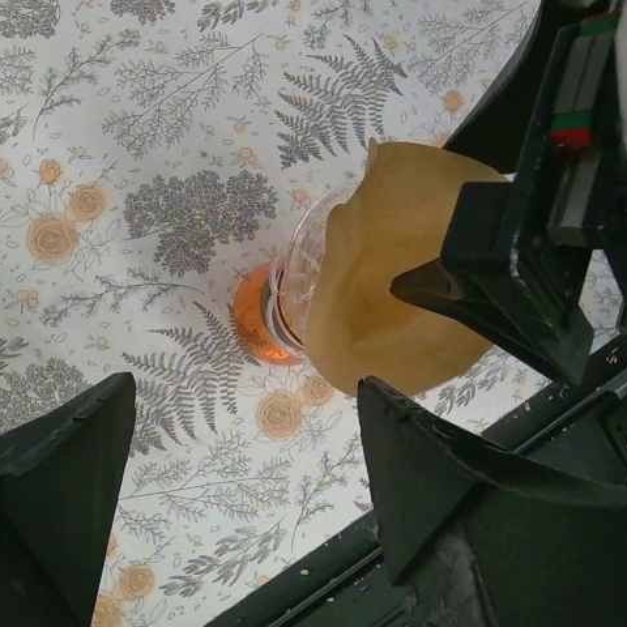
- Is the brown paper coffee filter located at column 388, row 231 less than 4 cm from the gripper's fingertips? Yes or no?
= No
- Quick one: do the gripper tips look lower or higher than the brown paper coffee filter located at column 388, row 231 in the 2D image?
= Lower
